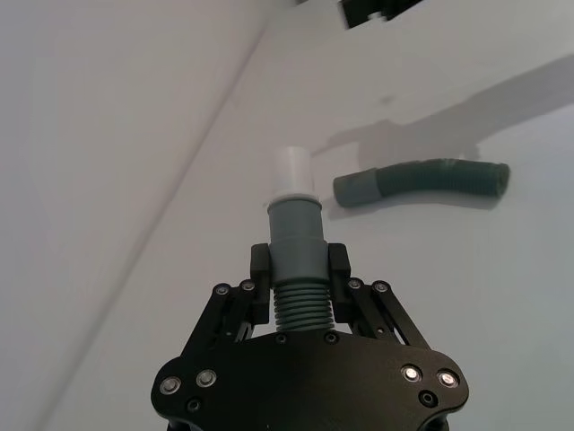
(1) How far is the spot at (447, 252) from where the picture was taken? (in centimeters)
Solution: 26.3
(2) i need the depth for the spot at (525, 171)
(in centimeters)
Solution: 28.9
(3) Which would the camera see as farther away: the spot at (136, 85) or the spot at (406, 414)?
Solution: spot at (136, 85)
(4) Please compare the spot at (287, 353) and the spot at (145, 182) and say which is nearer to the camera.
Solution: spot at (287, 353)
(5) At what distance from the camera does the spot at (52, 28) appear? (in centimeters)
Solution: 39.3
